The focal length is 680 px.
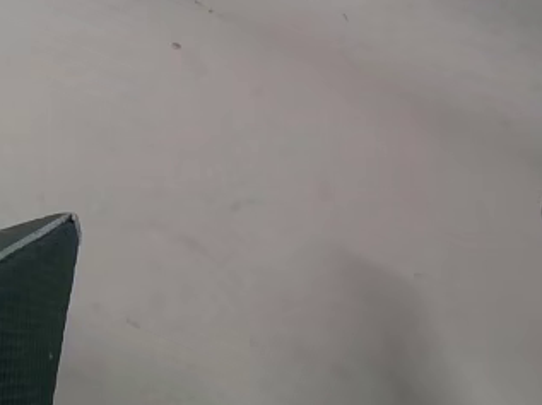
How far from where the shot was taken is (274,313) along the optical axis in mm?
126

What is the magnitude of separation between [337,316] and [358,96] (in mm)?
64

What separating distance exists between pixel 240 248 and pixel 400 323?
34mm

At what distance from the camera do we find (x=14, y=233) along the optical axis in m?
0.09

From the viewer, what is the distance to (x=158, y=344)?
0.383ft

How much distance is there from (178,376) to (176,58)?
8.4 cm

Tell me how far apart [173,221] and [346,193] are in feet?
0.13

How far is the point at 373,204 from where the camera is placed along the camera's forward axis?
147mm

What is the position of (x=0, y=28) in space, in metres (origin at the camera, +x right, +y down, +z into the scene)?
(-0.067, -0.043, 0.163)

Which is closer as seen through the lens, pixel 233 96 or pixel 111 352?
pixel 111 352

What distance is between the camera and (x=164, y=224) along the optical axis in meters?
0.13

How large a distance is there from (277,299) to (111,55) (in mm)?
76

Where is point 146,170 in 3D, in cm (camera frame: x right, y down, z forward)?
(-2.6, -0.7, 14.2)

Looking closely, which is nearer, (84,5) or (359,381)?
(359,381)

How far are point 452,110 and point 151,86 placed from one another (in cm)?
7.5

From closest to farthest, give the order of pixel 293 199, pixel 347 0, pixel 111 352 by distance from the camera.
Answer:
pixel 111 352, pixel 293 199, pixel 347 0

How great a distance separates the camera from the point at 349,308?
0.424 ft

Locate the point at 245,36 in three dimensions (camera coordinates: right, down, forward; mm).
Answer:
(-7, -44, 178)

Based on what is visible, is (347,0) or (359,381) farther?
(347,0)

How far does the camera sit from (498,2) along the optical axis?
0.21 metres

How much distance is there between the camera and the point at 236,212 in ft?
0.46

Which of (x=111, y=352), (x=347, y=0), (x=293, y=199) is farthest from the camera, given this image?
(x=347, y=0)

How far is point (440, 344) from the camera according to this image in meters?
0.13
